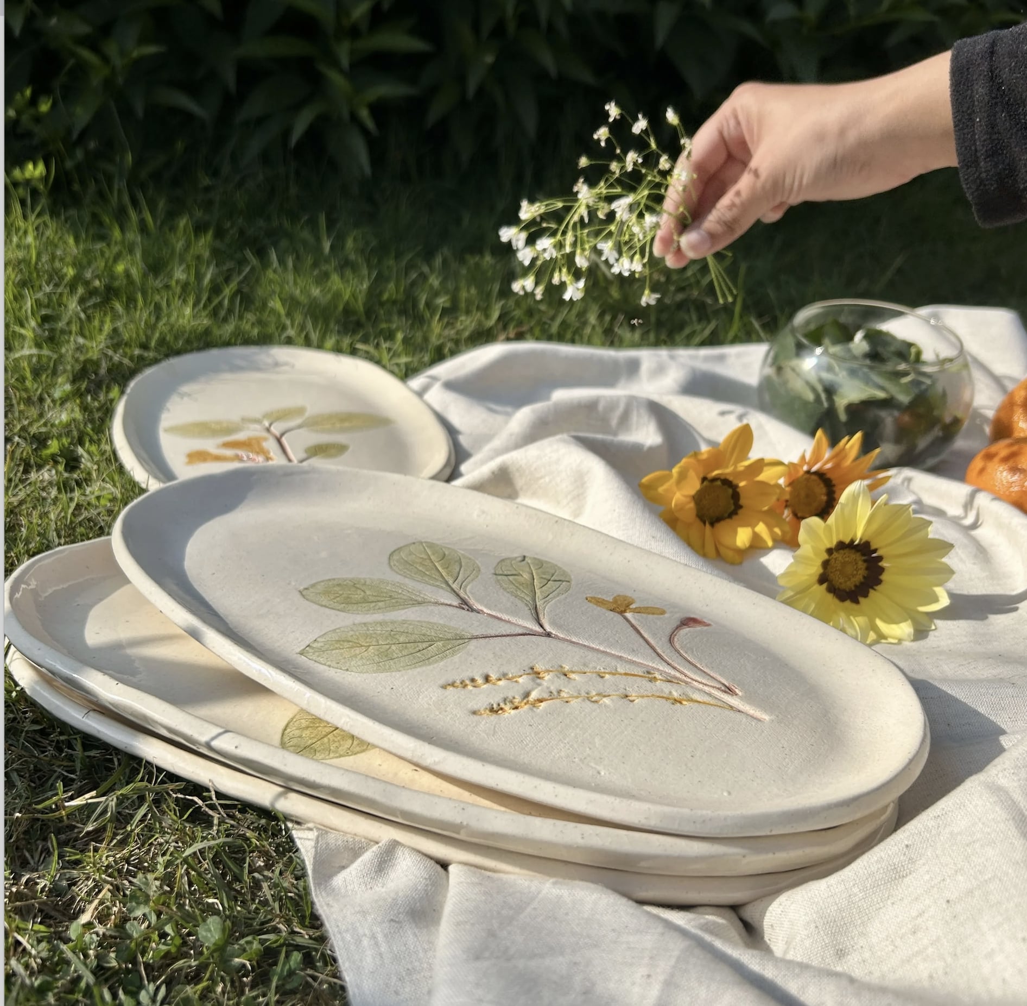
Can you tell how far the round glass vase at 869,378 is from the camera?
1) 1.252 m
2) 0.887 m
2
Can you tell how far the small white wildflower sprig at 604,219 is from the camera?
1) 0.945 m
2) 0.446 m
1
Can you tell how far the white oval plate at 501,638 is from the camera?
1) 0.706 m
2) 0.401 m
1
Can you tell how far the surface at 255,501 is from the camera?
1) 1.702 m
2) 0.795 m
2
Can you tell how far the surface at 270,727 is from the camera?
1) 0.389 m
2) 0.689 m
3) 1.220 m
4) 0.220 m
2
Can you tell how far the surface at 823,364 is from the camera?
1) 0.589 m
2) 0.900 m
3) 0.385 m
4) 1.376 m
2
